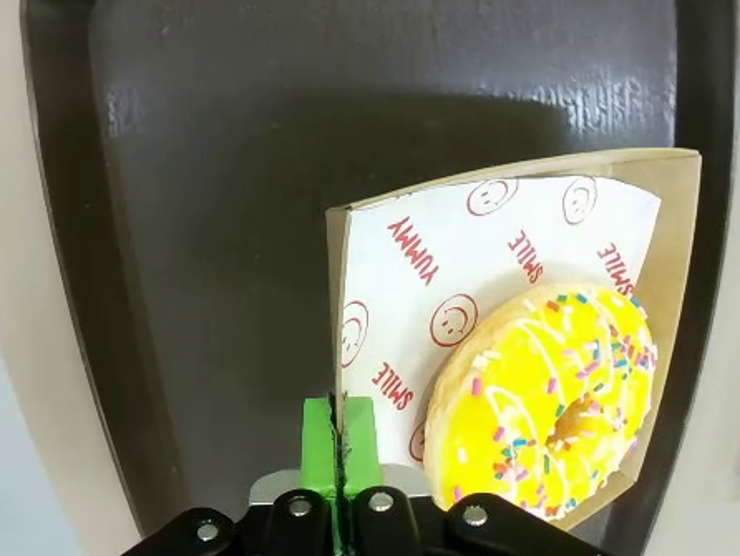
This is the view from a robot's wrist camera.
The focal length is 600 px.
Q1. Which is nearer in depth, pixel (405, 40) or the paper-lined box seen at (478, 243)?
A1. paper-lined box seen at (478, 243)

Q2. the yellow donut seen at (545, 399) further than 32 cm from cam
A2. no

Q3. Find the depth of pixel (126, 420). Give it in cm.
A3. 27.5

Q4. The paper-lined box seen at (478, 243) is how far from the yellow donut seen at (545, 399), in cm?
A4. 5.0

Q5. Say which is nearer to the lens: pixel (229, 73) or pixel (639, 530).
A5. pixel (229, 73)

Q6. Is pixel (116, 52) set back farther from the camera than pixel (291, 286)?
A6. no

